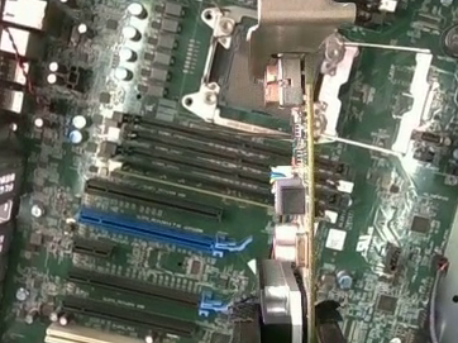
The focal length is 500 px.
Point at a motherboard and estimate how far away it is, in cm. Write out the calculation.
Position in the image: (158, 148)
Opposite edges: (21, 117), (454, 209)
Apparent size = sqrt((454 - 21)^2 + (209 - 117)^2) = 443 px
Real size: about 29.0 cm
Distance from the camera = focal length * real size / apparent size = 500 * 29.0 / 443 = 32.7 cm
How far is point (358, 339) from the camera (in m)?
0.341
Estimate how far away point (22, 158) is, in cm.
32.0
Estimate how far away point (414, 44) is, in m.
0.322
